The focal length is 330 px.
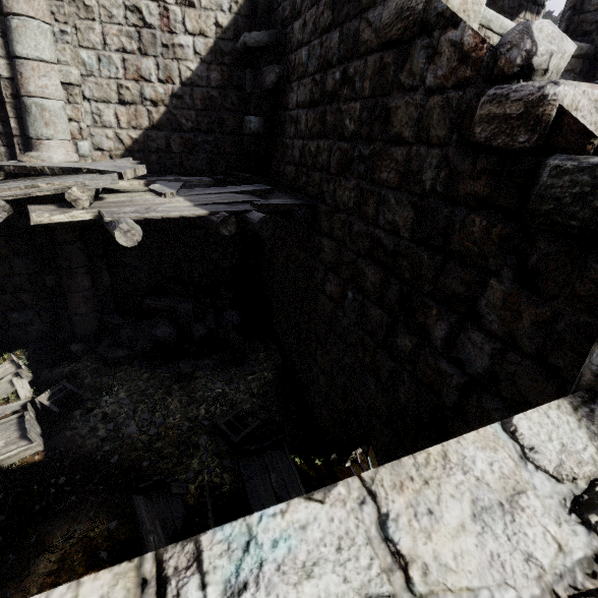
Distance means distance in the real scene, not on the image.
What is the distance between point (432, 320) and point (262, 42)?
6.71 meters

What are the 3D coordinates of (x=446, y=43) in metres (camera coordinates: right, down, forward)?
(1.34, -2.32, 3.00)

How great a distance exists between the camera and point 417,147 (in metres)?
3.41

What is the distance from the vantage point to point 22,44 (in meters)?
5.80

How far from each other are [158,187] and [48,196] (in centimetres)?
323

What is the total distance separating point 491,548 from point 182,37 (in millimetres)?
9382

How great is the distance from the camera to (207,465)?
19.4 ft

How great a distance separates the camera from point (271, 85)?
6740mm

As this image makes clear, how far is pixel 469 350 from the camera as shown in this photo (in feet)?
9.96

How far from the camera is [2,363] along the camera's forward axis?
7.85 m

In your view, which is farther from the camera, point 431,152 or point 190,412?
point 190,412

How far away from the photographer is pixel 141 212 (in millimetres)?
4174

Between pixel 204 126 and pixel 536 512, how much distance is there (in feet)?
29.6

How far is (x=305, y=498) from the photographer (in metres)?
0.76

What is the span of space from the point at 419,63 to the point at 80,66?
7.09 m

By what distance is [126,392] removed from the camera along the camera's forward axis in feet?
23.8

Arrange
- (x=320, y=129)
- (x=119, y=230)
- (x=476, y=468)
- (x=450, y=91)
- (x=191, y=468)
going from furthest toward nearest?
1. (x=191, y=468)
2. (x=320, y=129)
3. (x=119, y=230)
4. (x=450, y=91)
5. (x=476, y=468)

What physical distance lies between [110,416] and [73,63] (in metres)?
7.19

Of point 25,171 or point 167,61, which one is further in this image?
point 167,61

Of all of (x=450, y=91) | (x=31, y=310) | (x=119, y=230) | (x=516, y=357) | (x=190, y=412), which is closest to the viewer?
(x=516, y=357)

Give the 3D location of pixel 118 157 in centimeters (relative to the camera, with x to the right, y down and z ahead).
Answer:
(-424, -333, 754)

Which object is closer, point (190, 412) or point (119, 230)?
point (119, 230)

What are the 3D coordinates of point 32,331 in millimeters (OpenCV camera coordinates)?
(-7084, 851, 8439)
